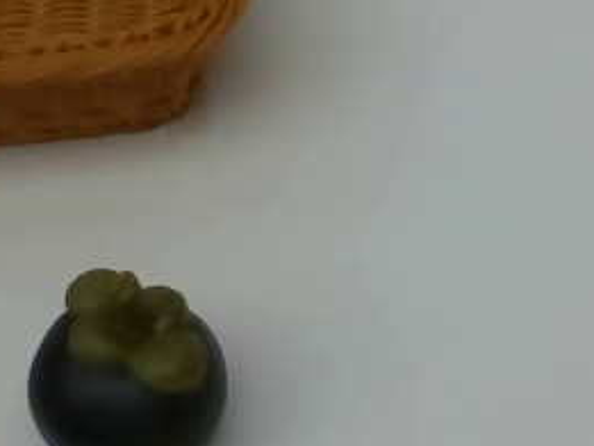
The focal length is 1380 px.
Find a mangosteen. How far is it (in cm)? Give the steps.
Pixel: (126, 385)
Edges: (46, 339), (217, 424)
Size in pixels = sqrt((217 - 46)^2 + (424 - 339)^2) = 191 px
Real size: about 5.9 cm
Depth = focal length * real size / size in pixels = 1380 * 5.9 / 191 = 42.6 cm
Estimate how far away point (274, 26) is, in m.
0.598
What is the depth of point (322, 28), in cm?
59.2
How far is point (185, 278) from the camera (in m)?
0.503
